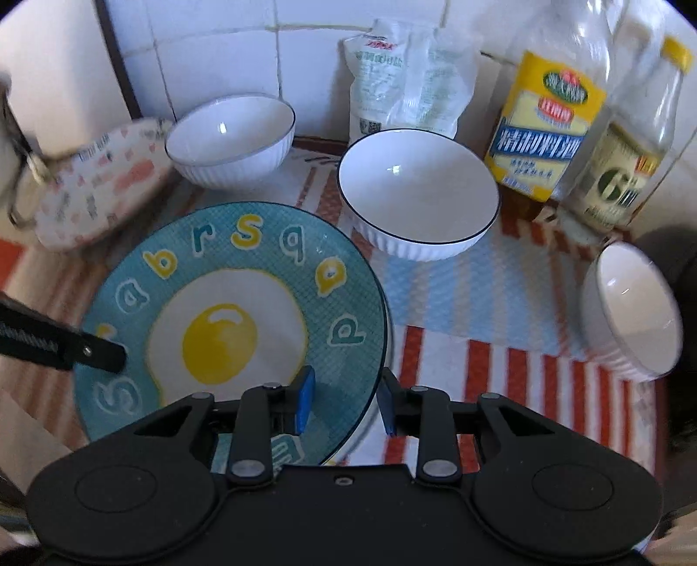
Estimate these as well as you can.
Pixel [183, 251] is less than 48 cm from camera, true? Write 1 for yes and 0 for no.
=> 1
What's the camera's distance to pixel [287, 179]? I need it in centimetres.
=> Maybe 29.0 cm.
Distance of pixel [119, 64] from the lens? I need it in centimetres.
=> That's 23.4 cm.
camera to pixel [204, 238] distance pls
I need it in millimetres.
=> I'd say 216 mm.
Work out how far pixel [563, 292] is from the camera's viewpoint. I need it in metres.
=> Around 0.244 m.
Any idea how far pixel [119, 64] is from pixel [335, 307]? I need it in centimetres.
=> About 38.4 cm, straight-line.
